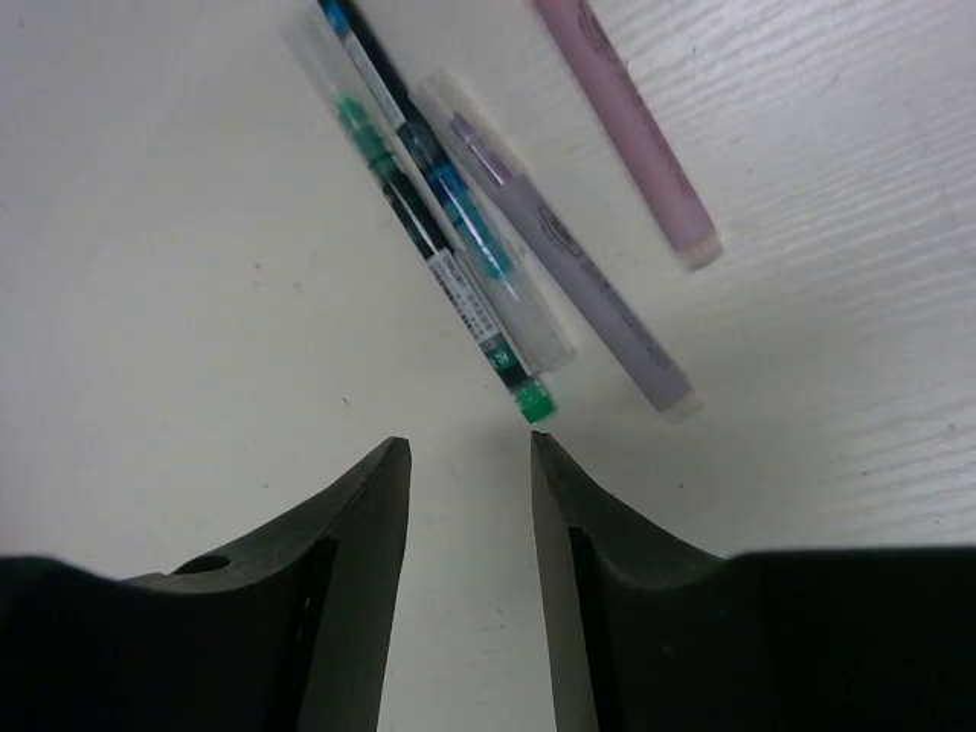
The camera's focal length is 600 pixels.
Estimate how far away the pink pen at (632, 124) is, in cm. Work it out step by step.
Real size ≈ 1.1 cm
Opposite edges: (611, 137), (651, 114)
Size in pixels = sqrt((651 - 611)^2 + (137 - 114)^2) = 46 px
Distance = focal length * real size / size in pixels = 600 * 1.1 / 46 = 14.3 cm
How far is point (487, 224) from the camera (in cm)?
17.6
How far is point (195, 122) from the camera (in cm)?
21.3
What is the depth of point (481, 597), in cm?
21.8
